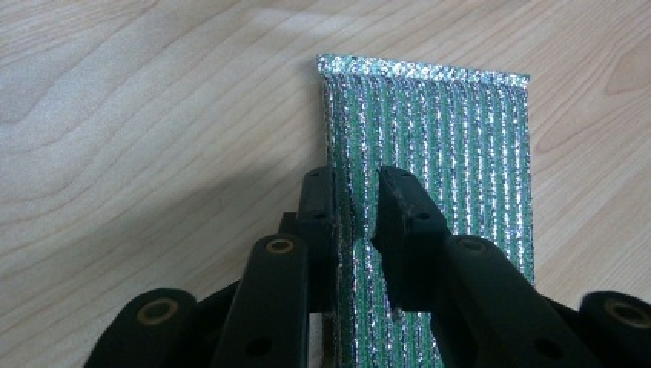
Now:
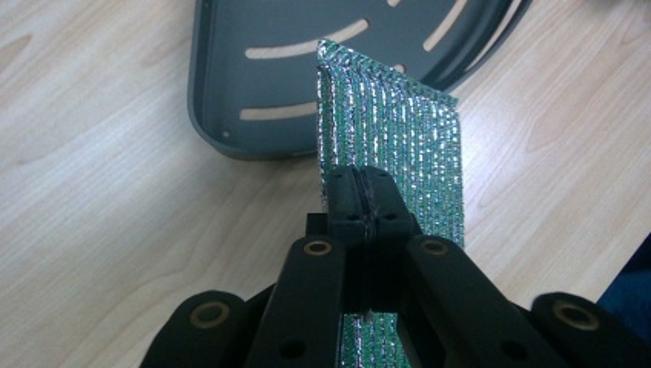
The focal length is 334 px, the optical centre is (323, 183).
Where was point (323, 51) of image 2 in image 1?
moved
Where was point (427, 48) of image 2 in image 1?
out of view
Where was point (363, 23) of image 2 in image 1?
out of view
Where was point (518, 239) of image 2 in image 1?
[580, 213]
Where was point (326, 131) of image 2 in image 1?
moved
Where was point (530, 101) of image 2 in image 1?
[619, 26]
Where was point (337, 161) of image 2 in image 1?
moved
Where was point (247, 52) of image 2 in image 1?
out of view
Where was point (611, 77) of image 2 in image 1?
out of view
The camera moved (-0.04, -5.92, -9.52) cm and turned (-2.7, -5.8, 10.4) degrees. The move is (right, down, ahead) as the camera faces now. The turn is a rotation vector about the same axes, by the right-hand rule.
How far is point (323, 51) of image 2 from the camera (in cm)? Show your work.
Match in image 1: it moved, so can't triangulate
Depth by eye ≈ 11.8 cm
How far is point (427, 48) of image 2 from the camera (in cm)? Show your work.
Match in image 1: out of view, so can't triangulate
Depth by eye ≈ 23.6 cm
